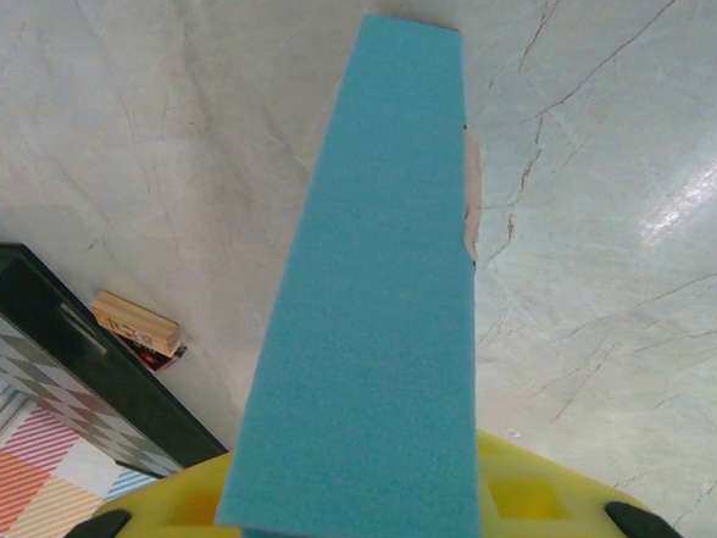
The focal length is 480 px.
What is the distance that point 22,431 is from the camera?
73.1 cm

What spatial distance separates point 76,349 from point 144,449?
0.16 meters

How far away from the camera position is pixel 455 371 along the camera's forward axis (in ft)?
0.22

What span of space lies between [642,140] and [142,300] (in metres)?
0.31

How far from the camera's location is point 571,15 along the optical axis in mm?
120

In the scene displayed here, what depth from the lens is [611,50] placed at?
0.403 ft

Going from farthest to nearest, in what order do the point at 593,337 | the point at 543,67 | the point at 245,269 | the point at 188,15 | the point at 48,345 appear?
the point at 48,345, the point at 245,269, the point at 593,337, the point at 188,15, the point at 543,67

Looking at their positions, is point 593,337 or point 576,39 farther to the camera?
point 593,337

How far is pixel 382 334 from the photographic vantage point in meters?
0.07

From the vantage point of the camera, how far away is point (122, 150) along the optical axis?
0.22 metres

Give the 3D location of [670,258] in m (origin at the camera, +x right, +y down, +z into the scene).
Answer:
(0.105, -0.004, 0.161)

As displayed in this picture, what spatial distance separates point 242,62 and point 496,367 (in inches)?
7.08

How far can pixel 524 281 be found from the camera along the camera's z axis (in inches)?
7.55

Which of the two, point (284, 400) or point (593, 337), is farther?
point (593, 337)

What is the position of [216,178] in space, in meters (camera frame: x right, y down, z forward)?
(-0.063, -0.040, 0.211)

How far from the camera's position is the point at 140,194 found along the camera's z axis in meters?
0.24

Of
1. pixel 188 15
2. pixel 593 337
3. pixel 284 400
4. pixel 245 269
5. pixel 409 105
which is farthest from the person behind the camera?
pixel 245 269

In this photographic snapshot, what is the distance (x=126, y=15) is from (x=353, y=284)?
0.15 metres

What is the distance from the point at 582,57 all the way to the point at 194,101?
0.14 metres

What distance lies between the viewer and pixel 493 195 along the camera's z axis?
0.17 m

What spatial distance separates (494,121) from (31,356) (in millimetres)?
401

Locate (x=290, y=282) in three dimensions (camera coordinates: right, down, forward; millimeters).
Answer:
(-11, 2, 76)

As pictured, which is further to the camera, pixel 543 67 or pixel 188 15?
pixel 188 15
